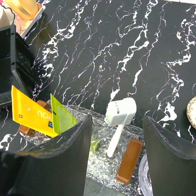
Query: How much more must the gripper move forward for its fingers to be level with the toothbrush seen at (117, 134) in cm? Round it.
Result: Depth-wise, along the approach, the toothbrush seen at (117, 134) lies in front of the fingers by 1 centimetre.
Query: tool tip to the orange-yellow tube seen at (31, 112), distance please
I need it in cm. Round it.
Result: The separation between the fingertips and the orange-yellow tube seen at (31, 112) measures 12 centimetres.
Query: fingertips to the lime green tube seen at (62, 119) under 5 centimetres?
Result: No
